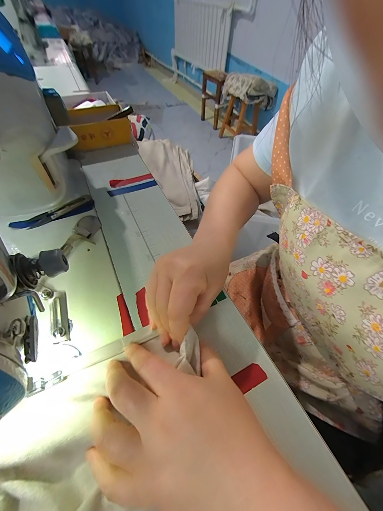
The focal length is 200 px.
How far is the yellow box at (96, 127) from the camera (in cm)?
45.5
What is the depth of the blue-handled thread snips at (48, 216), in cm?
32.3
